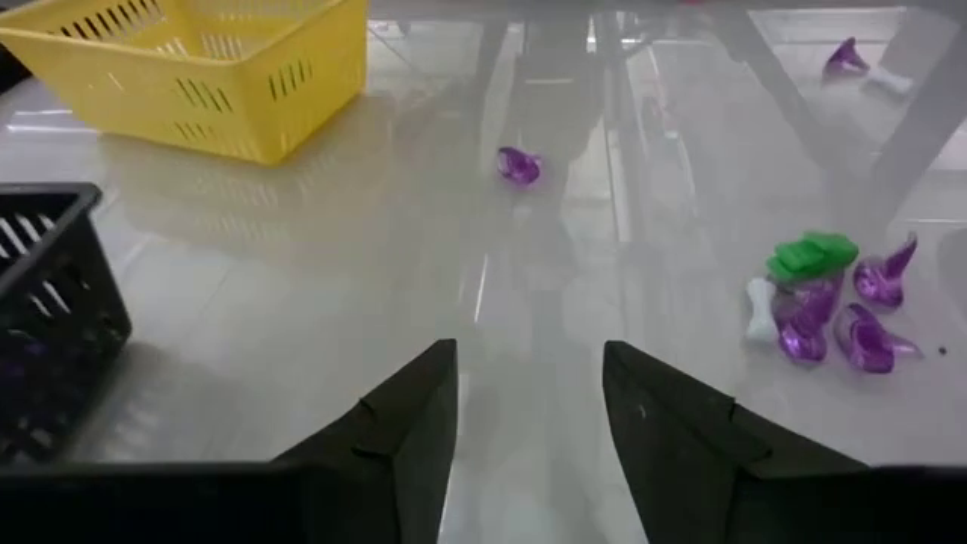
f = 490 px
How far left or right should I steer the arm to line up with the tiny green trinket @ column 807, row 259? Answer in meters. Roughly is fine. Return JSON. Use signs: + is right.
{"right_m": 0.10}
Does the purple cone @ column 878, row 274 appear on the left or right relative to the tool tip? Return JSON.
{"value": "right"}
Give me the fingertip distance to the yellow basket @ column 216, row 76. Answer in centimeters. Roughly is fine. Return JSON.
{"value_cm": 18}
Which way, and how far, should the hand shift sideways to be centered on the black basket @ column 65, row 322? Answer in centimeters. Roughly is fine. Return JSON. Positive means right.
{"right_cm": -13}
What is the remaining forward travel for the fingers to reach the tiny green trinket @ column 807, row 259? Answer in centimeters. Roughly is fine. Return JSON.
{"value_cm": 6}
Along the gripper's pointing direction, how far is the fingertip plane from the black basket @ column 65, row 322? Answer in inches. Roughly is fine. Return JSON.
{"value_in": 1}
